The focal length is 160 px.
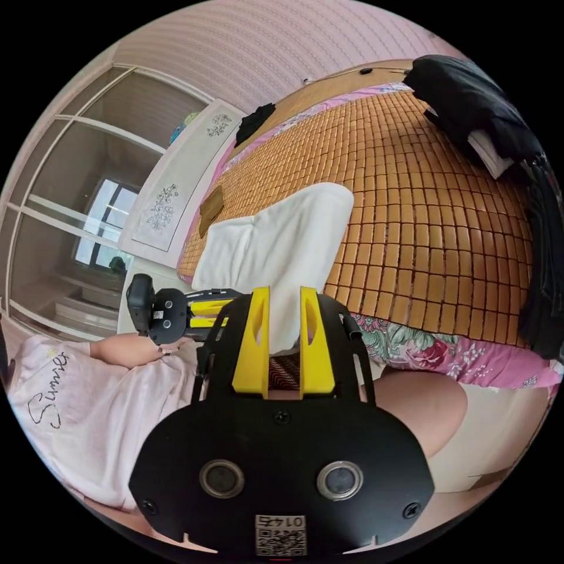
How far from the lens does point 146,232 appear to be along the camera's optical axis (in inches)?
39.50

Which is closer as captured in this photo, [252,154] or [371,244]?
[371,244]

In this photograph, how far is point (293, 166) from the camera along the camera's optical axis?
0.465m

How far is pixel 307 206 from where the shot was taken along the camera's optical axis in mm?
249

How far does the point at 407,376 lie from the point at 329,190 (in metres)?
0.315

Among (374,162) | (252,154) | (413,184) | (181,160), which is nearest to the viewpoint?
(413,184)

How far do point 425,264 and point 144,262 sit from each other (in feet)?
5.550

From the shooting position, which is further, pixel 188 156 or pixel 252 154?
pixel 188 156

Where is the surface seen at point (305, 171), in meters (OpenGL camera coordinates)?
(0.073, 0.352, -0.421)

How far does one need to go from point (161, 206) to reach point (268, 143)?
38.80 inches

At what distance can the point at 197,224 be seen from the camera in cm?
102.6

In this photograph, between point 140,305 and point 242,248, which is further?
point 242,248

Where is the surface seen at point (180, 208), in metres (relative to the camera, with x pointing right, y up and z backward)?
(-0.849, 0.665, -1.129)

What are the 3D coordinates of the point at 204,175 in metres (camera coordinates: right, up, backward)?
(-0.696, 1.007, -1.185)

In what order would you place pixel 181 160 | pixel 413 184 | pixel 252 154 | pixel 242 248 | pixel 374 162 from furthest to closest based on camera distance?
pixel 181 160, pixel 252 154, pixel 242 248, pixel 374 162, pixel 413 184

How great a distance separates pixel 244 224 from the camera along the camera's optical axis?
1.437 ft

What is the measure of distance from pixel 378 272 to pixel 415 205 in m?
0.139

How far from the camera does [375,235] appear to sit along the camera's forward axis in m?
0.242

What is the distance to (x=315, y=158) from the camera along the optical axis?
1.325 ft

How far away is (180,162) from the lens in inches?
40.53

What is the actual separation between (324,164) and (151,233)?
4.383ft

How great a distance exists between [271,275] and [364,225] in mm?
193

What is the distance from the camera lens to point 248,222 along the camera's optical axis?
43.0 centimetres
